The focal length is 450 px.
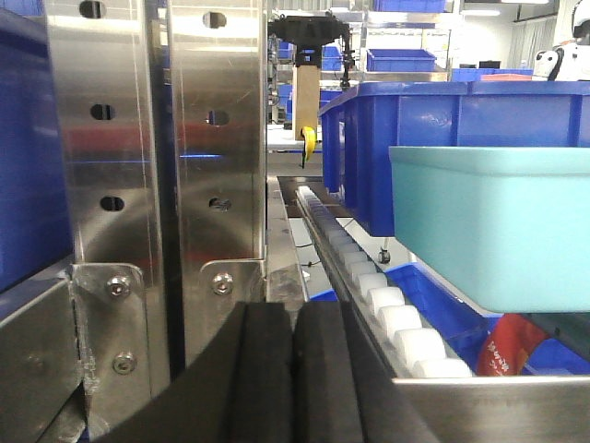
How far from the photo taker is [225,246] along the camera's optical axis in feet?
0.87

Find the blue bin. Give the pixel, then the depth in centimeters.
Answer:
(415,115), 49.4 centimeters

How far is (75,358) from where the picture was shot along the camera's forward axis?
269 mm

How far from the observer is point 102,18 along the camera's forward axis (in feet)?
0.73

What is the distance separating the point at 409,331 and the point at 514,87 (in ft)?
1.08

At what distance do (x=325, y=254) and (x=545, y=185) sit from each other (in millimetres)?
314

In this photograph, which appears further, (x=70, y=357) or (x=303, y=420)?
(x=70, y=357)

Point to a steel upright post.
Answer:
(158,147)

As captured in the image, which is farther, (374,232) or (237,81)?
(374,232)

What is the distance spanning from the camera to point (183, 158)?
0.25m

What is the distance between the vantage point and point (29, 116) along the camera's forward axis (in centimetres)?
27.9

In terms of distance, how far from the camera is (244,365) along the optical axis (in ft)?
0.29

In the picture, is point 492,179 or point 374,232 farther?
point 374,232

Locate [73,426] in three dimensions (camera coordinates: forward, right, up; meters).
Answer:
(0.283, -0.130, -0.139)

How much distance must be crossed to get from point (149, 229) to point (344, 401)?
197 millimetres

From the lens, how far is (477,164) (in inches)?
11.46

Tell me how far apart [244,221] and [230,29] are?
10.3cm

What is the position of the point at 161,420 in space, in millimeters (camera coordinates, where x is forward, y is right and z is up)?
(72, -19, -34)

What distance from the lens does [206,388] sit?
0.266 ft
